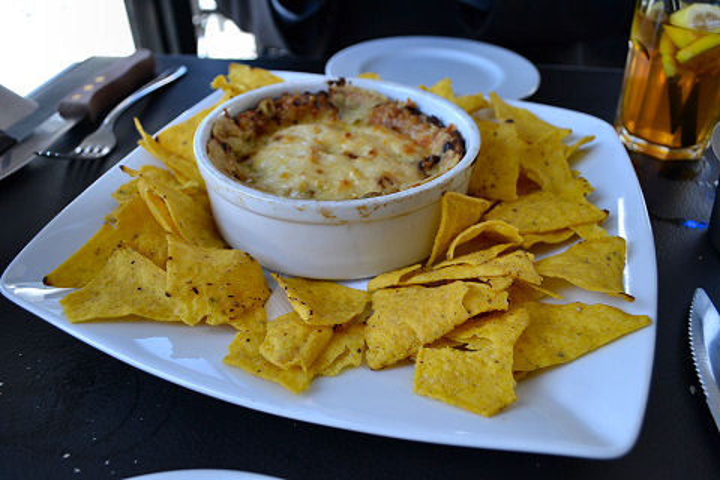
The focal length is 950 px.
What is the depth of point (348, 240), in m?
0.485
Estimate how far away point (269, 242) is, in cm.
49.4
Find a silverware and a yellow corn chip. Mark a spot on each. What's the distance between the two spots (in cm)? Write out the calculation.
Silverware: at (108, 125), depth ≈ 64.3 cm
Yellow corn chip: at (569, 332), depth ≈ 44.1 cm
Difference across the image ≈ 29.3 cm
Depth difference = 64.3 - 44.1 = 20.2 cm
Distance = √(difference across the image² + depth difference²) = √(29.3² + 20.2²) = 35.6 cm
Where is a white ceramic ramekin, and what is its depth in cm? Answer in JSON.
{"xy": [344, 219], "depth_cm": 47.6}
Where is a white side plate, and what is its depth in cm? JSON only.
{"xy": [440, 65], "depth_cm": 75.2}
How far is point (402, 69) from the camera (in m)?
0.740
